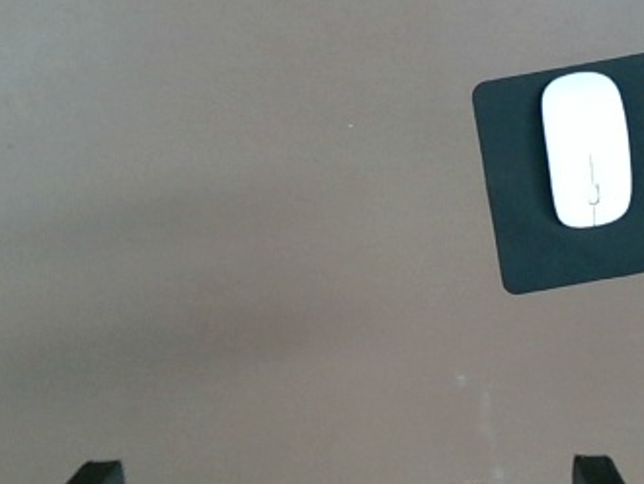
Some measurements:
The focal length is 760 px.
How far away does pixel (262, 268) sit from the point where this was shot?
about 58.3 cm
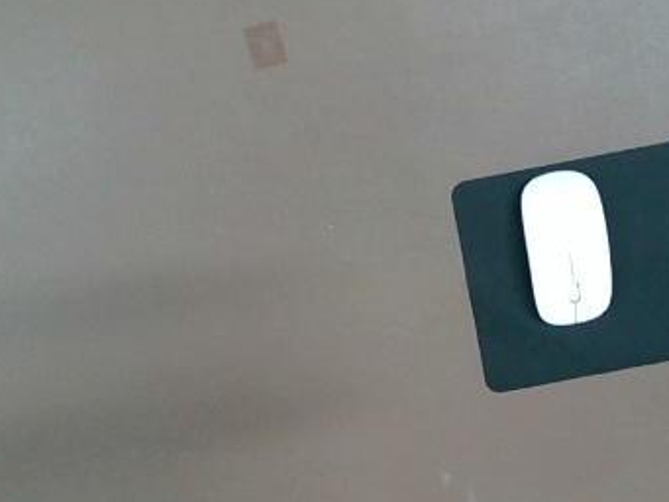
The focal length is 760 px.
How far away does pixel (662, 301) sit from the point where this was shot?
about 55.1 cm
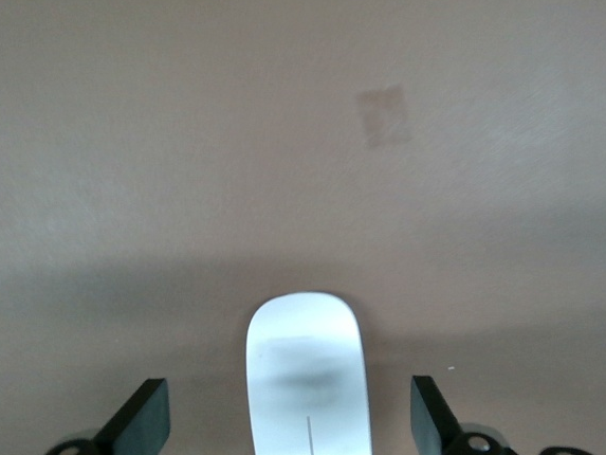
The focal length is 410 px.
How far away does pixel (183, 353) sit from the point where this was shot?
about 22.2 cm
